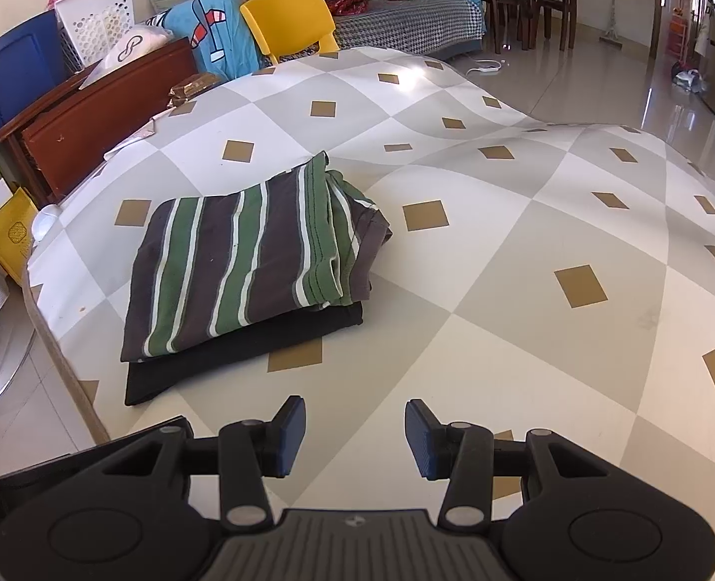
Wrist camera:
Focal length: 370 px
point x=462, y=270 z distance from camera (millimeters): 324
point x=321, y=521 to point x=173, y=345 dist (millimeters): 271
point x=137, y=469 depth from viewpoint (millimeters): 71
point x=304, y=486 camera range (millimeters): 214
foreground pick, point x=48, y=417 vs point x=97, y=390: point x=97, y=390
